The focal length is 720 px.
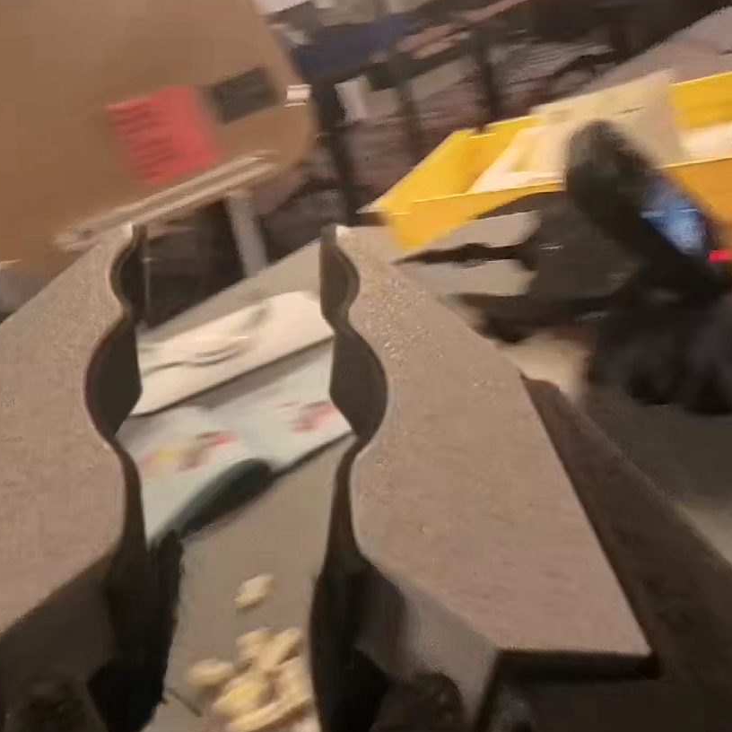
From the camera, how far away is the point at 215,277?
3426mm

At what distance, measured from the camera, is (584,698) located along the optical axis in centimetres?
6.7

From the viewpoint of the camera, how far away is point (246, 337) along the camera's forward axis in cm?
69.6

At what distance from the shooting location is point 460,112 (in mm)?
4804

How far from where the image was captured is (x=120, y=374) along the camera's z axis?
98 millimetres

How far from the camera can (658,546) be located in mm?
81

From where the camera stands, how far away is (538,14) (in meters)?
3.142
